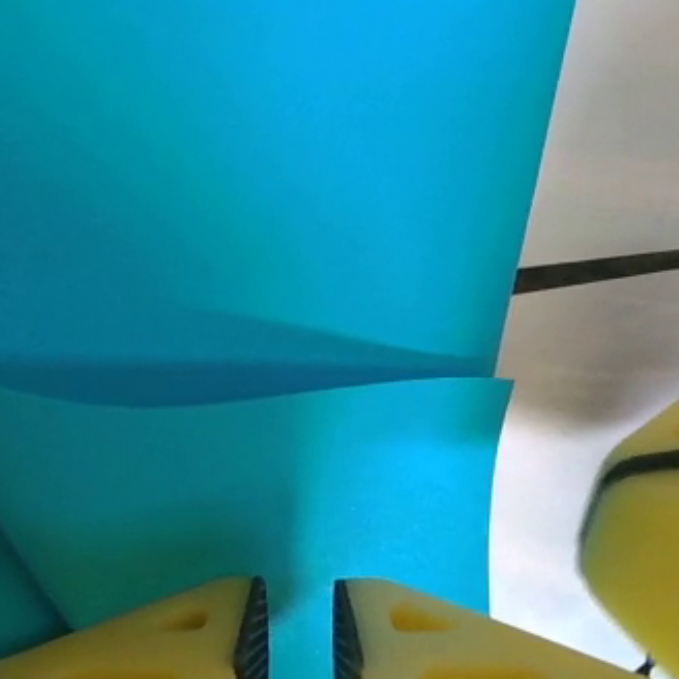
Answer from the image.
Prompt: Is the teal sheet at pixel column 151, row 116 within 2.9 cm of the gripper's line of approach?
Response: no

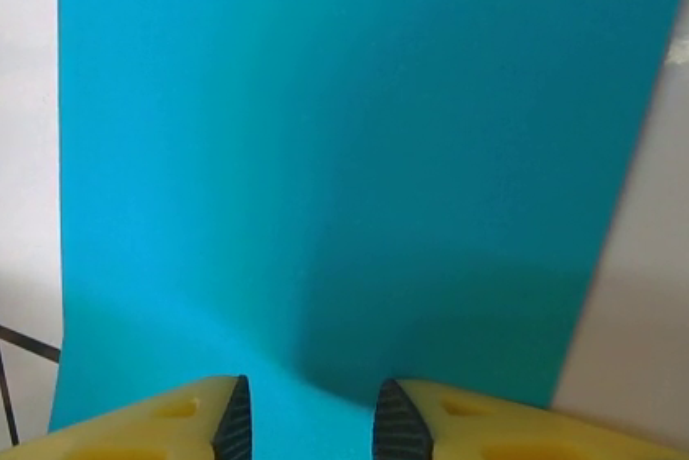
Prompt: Is the teal paper at pixel column 349, row 120 within 3 cm of the gripper's line of approach?
Response: no

